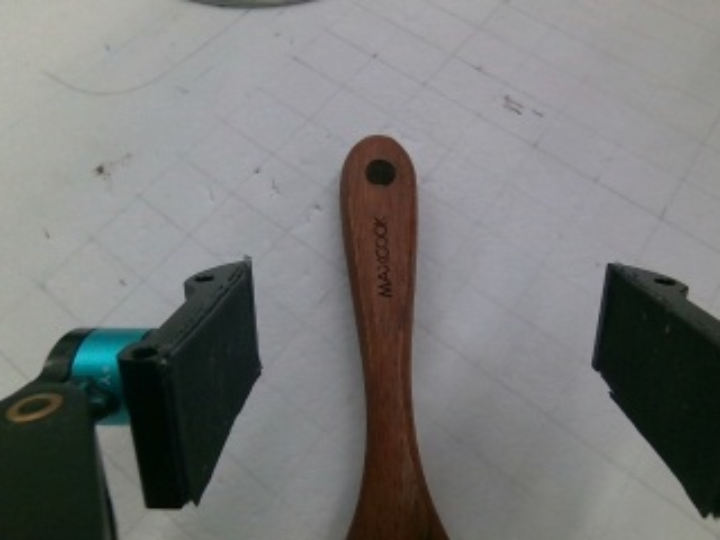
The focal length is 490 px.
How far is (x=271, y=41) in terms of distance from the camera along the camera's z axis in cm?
19.3

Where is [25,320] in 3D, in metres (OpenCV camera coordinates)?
(-0.098, 0.015, 0.146)

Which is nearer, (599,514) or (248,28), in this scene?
(599,514)

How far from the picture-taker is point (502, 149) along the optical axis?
17.0 centimetres

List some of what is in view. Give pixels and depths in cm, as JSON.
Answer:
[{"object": "handle", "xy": [385, 338], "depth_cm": 13.0}]

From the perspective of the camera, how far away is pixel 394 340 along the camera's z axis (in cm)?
12.9

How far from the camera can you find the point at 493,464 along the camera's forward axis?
127 millimetres

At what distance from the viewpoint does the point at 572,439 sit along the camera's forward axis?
0.13m

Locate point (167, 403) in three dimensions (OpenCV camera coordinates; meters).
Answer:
(-0.025, 0.017, 0.065)

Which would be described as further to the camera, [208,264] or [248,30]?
[248,30]

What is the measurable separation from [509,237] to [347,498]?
9.1 centimetres

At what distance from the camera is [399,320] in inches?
5.19

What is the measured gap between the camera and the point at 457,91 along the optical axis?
0.18 meters

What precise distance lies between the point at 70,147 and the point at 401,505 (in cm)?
15.8

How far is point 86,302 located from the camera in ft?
0.48

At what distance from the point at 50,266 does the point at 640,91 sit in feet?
0.70

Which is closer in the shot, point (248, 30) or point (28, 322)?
point (28, 322)

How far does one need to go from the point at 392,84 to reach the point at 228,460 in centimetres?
13.9
